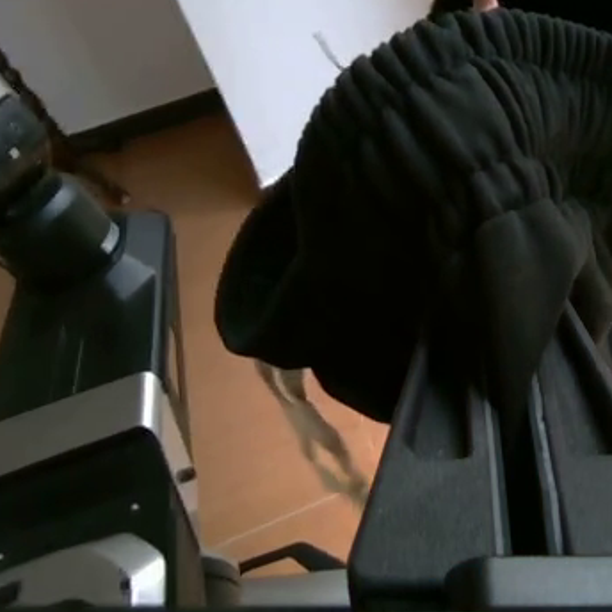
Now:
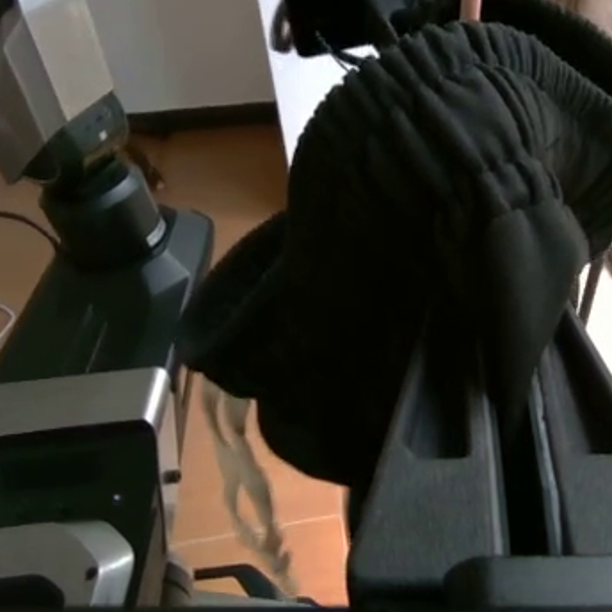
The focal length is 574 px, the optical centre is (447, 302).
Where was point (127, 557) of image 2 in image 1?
[156, 562]
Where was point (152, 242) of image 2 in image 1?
[108, 249]
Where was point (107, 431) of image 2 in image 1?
[109, 445]
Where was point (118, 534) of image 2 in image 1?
[143, 542]
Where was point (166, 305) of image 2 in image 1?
[138, 308]
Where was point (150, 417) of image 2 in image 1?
[148, 422]
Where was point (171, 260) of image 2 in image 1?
[133, 262]
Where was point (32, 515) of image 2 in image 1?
[55, 542]
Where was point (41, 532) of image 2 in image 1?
[66, 557]
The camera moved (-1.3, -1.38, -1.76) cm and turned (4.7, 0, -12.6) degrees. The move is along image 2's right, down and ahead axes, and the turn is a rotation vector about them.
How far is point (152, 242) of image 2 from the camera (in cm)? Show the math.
Same point in image 1: (108, 249)
Lens distortion: small
Corrected for the turn = (108, 249) rotated by (-4.7, 0, 12.6) degrees = (126, 224)
Shift in x = 126 − 152 = -26 px
Pixels from centre = 126 − 447 = -321 px
Depth = (focal length × move right − pixels from centre × move ahead) / shift = (574 × (-1.3) − (-321) × (-1.76)) / (-26) = (-746.2 − 564.96) / (-26) = -1311.16 / (-26) = 50.4 cm
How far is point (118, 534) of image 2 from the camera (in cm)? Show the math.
Same point in image 1: (143, 542)
Lens distortion: small
Corrected for the turn = (143, 542) rotated by (-4.7, 0, 12.6) degrees = (81, 523)
Shift in x = 81 − 118 = -37 px
Pixels from centre = 81 − 447 = -366 px
Depth = (focal length × move right − pixels from centre × move ahead) / shift = (574 × (-1.3) − (-366) × (-1.76)) / (-37) = (-746.2 − 644.16) / (-37) = -1390.36 / (-37) = 37.6 cm
